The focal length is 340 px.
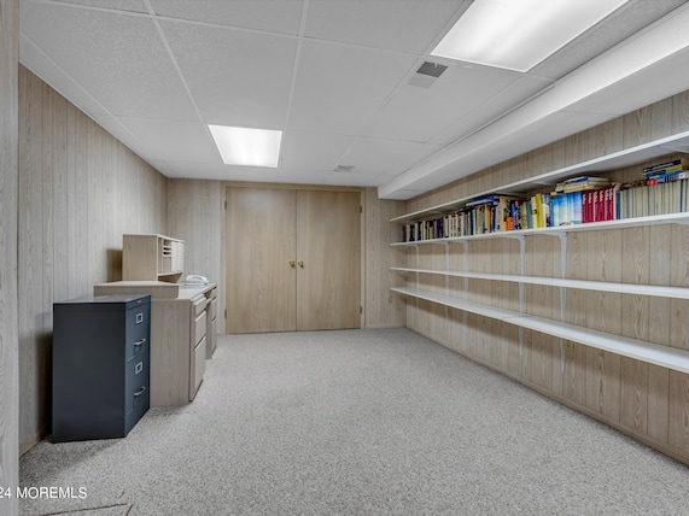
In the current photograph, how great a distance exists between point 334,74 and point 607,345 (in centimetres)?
230

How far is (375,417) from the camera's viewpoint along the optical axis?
2391 mm

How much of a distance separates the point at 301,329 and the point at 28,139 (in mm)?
3816

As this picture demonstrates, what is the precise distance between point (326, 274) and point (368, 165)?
1918 millimetres

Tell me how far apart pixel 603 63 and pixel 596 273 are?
134 cm

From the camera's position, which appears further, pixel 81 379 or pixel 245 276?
pixel 245 276

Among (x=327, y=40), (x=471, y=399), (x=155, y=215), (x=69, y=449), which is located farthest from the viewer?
(x=155, y=215)

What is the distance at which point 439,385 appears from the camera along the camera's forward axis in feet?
9.81

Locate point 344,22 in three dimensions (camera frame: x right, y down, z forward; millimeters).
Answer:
(2, -1113, 1606)

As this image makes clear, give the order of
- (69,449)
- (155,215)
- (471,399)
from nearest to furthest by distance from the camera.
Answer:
(69,449), (471,399), (155,215)

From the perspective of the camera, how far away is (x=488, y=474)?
1755mm

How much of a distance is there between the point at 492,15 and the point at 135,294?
285cm

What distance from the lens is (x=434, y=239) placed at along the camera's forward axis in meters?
4.19

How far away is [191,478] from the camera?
5.81ft

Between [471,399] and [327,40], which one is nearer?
[327,40]

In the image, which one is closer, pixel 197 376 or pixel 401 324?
pixel 197 376

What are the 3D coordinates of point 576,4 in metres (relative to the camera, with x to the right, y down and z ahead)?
(1.03, -1.13, 1.48)

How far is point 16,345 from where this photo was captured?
101cm

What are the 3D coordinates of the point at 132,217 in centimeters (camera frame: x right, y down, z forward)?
(-223, -42, 364)

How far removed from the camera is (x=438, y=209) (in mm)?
4226

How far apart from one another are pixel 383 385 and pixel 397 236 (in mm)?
2997

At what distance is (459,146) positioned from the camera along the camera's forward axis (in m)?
3.19

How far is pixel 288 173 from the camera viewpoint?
4.49 m
